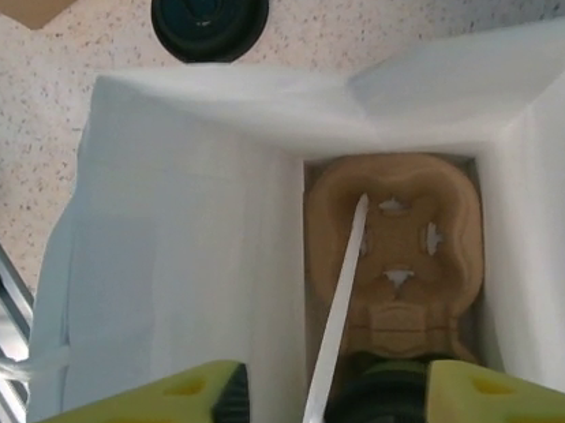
The side of the gripper that the cup carrier seen at (395,251) is on is the right.
From the lens, the cup carrier seen at (395,251) is about 35.3 cm away.
